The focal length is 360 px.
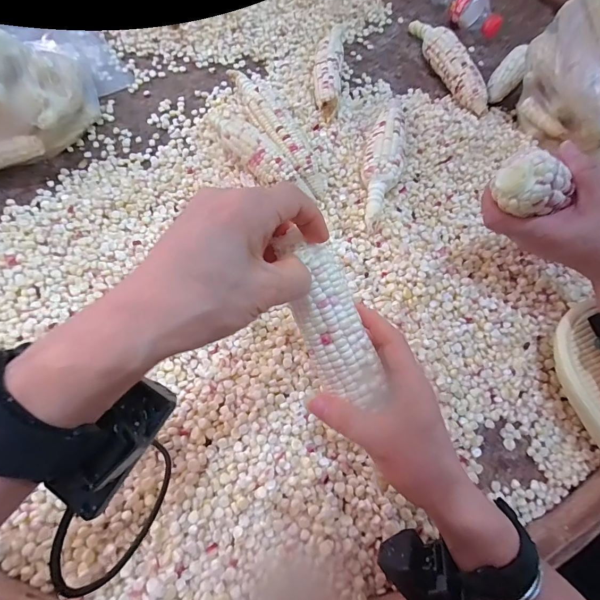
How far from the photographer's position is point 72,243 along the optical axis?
17.31 inches

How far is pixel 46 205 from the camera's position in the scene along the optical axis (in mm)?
469

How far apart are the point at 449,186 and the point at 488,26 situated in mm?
392

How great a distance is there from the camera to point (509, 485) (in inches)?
14.55

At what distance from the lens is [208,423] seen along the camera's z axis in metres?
0.350

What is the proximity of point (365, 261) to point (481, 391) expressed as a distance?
0.630 feet

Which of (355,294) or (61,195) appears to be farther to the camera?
(61,195)

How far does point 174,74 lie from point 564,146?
21.75 inches

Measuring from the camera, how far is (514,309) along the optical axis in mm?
408

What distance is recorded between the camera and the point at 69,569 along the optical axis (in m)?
0.298

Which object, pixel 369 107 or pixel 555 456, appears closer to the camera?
pixel 555 456

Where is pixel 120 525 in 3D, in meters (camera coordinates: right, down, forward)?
(-0.156, 0.197, 0.315)

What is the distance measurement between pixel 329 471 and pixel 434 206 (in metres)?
0.352

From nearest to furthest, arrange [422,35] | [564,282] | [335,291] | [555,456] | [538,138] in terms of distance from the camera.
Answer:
[335,291], [555,456], [564,282], [538,138], [422,35]

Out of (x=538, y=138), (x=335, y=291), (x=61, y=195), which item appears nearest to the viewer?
(x=335, y=291)

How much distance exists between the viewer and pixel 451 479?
8.66 inches

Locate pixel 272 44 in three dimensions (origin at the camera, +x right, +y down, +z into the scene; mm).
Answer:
(-45, -427, 611)

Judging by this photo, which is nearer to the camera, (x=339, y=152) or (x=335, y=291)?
(x=335, y=291)

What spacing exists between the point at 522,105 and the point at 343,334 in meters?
0.521

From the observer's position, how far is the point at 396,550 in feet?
0.853

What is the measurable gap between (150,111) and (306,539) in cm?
59.2

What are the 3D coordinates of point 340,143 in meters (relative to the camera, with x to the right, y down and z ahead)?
(0.057, -0.217, 0.505)

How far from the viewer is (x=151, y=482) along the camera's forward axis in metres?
0.332
